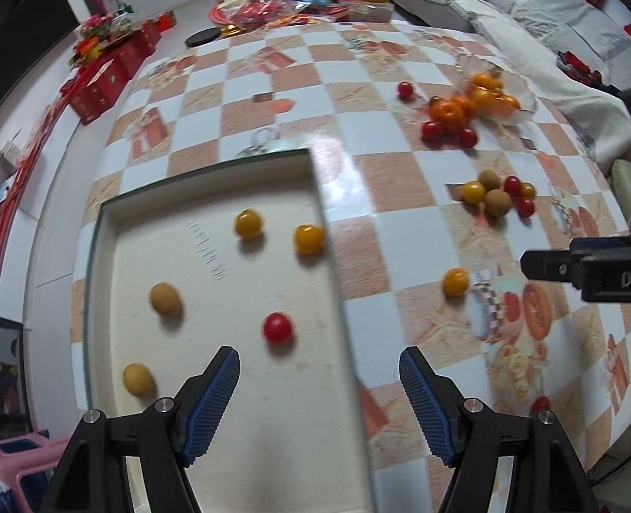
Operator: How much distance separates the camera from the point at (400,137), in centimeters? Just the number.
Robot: 25.3
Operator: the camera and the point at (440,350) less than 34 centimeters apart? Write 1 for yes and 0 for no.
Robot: 1
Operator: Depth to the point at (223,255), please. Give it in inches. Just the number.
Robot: 8.1
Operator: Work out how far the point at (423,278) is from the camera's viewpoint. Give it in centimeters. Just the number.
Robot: 19.8
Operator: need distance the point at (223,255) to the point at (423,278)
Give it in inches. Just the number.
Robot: 6.2
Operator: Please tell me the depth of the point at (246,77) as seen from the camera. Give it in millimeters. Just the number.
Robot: 309
